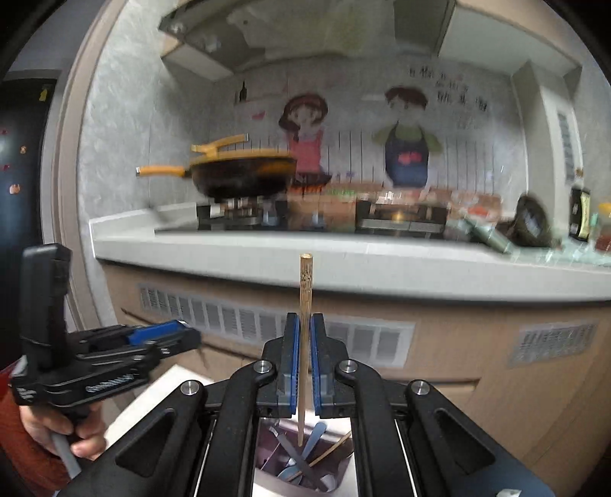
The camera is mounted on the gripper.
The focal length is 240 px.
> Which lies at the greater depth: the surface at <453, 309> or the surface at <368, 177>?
surface at <368, 177>
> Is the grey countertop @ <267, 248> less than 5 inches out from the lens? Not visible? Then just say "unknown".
nope
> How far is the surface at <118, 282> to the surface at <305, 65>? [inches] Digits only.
40.2
